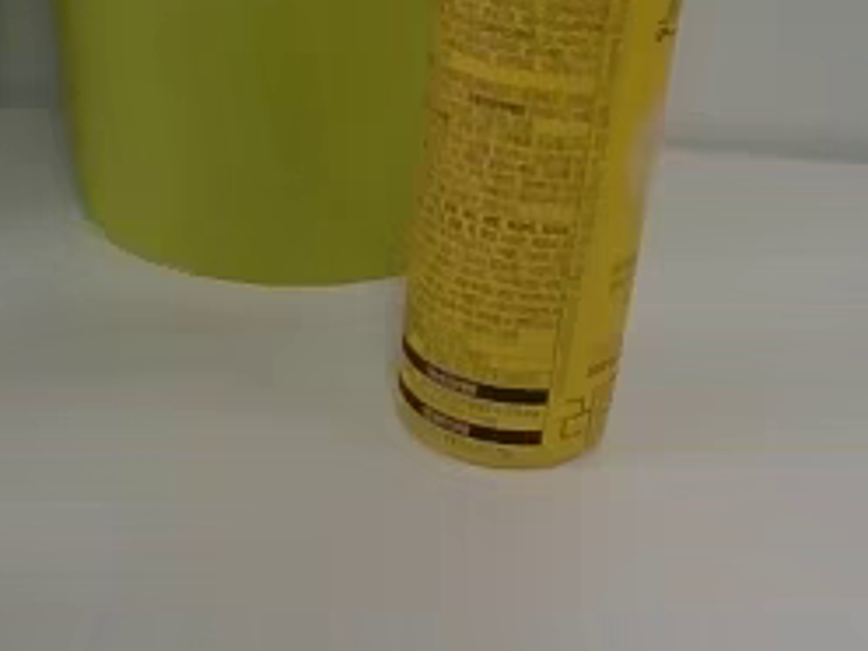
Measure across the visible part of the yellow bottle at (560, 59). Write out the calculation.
True span ≈ 5.8 cm
Endpoints: (436, 48), (666, 70)
Apparent span = √((666 - 436)² + (70 - 48)²) = 231 px
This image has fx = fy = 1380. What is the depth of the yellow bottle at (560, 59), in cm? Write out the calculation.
Depth = focal length × true span / apparent span = 1380 × 5.8 / 231 = 34.6 cm
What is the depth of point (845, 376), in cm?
46.0
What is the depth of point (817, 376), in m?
0.458
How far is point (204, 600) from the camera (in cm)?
33.2
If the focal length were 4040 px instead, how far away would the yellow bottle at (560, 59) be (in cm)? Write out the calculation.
Depth = focal length × true span / apparent span = 4040 × 5.8 / 231 = 101.4 cm
